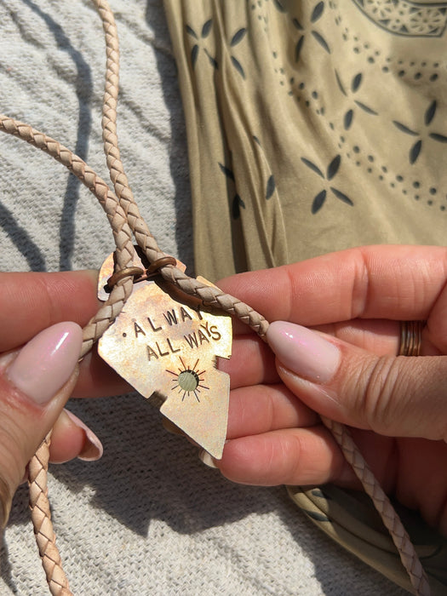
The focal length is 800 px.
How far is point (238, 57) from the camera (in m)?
0.221
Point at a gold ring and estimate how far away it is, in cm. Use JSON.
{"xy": [410, 338], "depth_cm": 20.8}
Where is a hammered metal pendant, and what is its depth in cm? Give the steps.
Pixel: (173, 356)
Edge pixels: (110, 255), (224, 443)
Size in the image = sqrt((224 - 110)^2 + (443 - 255)^2) = 220 px
Physical size ≈ 5.0 cm
Depth = focal length * physical size / size in the image = 800 * 5.0 / 220 = 18.2 cm
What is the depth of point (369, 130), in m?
0.230
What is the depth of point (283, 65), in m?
0.228
